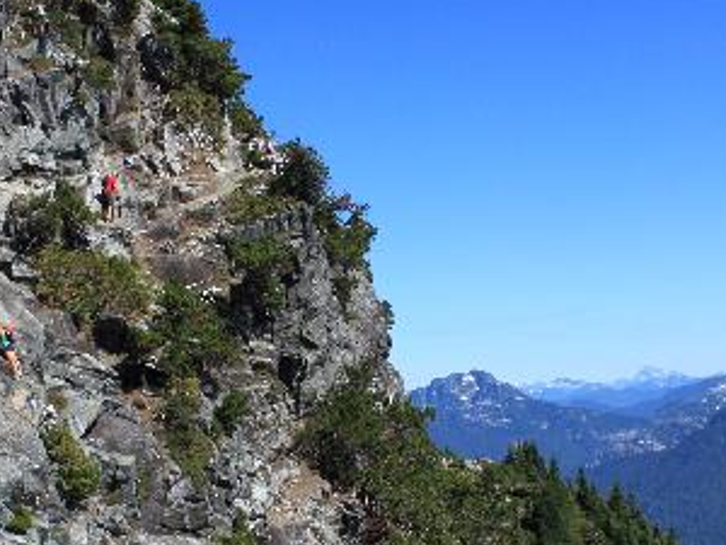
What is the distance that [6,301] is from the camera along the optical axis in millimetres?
29991

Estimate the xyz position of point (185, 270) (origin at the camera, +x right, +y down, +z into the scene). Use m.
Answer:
(-6.15, -0.07, 37.07)

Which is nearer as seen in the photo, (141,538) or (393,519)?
(141,538)

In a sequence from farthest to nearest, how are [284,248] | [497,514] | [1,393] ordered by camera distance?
[497,514], [284,248], [1,393]

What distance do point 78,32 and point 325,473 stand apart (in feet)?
63.0

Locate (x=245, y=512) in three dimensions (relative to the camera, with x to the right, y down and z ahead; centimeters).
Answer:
(-352, 718, 3168)

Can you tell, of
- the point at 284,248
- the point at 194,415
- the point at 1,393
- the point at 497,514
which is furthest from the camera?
the point at 497,514

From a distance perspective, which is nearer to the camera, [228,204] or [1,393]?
[1,393]

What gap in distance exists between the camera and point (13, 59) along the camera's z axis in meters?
37.8

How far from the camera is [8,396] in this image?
1047 inches

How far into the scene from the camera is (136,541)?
26908 mm

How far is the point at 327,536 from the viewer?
33746mm

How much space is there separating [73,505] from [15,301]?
23.6 feet

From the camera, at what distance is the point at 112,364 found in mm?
32000

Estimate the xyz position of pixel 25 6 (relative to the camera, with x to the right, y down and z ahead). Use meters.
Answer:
(-12.26, -9.61, 39.58)

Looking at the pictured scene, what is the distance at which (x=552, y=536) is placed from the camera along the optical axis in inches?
2463

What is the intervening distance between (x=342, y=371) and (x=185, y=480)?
466 inches

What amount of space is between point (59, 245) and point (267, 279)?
23.3ft

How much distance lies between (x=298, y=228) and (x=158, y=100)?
8.91m

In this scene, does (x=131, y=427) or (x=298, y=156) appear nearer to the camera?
(x=131, y=427)

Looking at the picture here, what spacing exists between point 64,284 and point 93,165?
7.83 metres

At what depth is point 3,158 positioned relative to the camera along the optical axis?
116 feet

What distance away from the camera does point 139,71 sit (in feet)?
145
